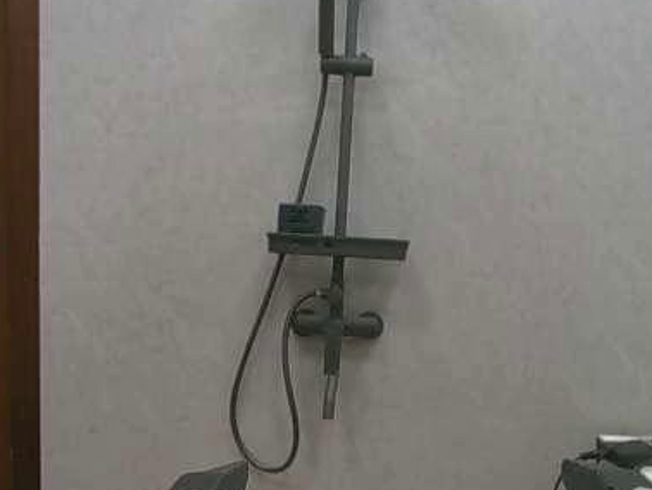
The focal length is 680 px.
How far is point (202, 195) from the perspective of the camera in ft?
4.863

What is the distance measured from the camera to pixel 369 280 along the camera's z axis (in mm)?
1449

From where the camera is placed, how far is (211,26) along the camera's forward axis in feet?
4.878

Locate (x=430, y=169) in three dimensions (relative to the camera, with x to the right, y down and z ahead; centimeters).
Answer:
(22.1, -15.6, 144.2)

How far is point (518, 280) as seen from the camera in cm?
142.1

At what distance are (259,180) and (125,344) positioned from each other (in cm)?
46.0

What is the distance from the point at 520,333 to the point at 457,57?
1.946ft

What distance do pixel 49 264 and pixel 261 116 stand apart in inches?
22.01

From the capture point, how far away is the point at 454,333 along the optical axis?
143.1 cm

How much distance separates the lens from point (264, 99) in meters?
1.474

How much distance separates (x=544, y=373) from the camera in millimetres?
1412

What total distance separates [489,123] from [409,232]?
0.918 feet

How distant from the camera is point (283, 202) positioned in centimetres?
135.4

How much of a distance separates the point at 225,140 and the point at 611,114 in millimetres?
811

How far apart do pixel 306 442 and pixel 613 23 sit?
1094 millimetres

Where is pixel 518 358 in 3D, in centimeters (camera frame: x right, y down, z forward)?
(41.3, 24.2, 141.8)

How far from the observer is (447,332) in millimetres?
1432

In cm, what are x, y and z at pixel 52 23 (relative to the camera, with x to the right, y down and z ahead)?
(-57.0, -46.0, 151.6)
